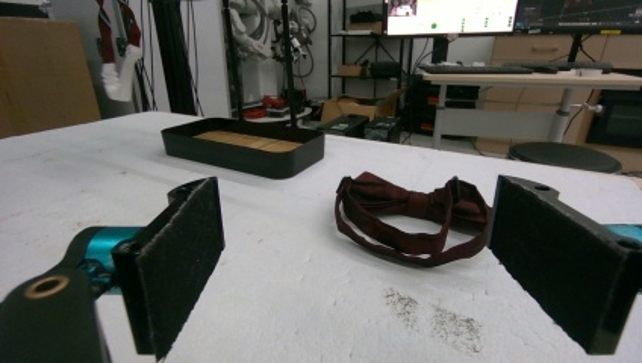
the spot at 504,40 depth ... 7.0 ft
the spot at 389,241 z distance from camera ... 0.7 ft
lens-to-spot at 76,103 distance ... 5.7 ft
the spot at 467,103/the spot at 265,120 farther from lens ... The spot at 265,120
